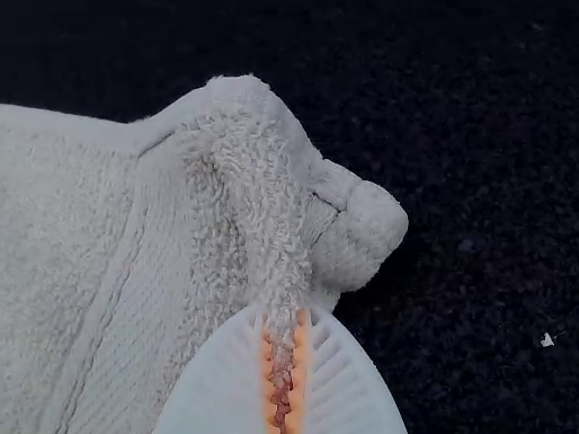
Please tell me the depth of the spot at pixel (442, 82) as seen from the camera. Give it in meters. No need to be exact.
0.15 m
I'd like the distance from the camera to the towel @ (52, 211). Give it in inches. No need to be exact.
6 in
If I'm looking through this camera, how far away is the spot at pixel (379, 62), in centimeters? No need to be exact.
15 cm
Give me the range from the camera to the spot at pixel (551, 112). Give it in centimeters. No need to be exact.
13 cm
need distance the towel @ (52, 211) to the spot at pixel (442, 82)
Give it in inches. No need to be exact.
4 in
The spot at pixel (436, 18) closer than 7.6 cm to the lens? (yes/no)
No
